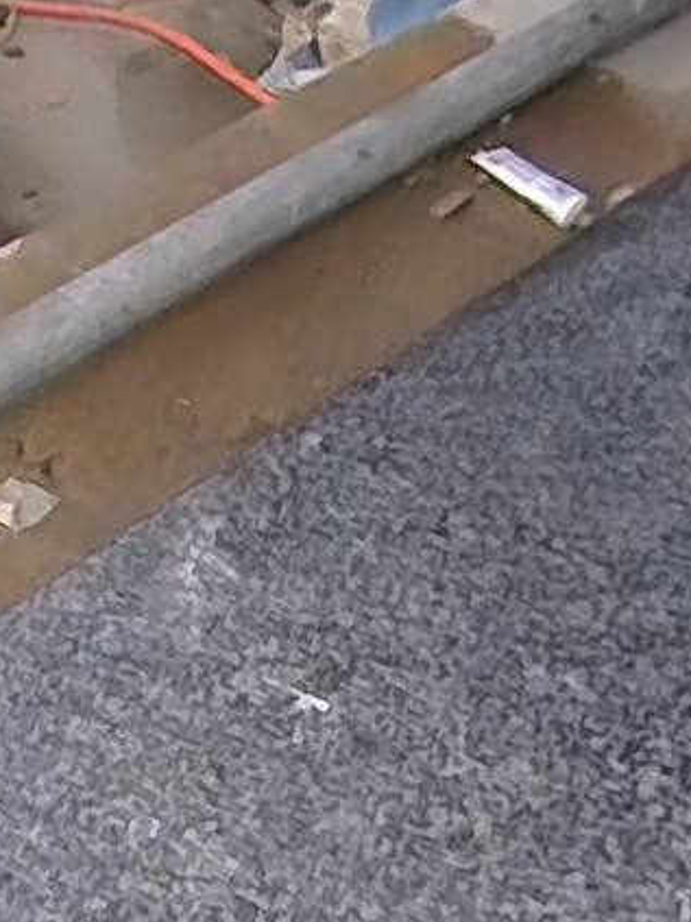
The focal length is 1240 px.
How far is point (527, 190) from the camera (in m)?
0.939
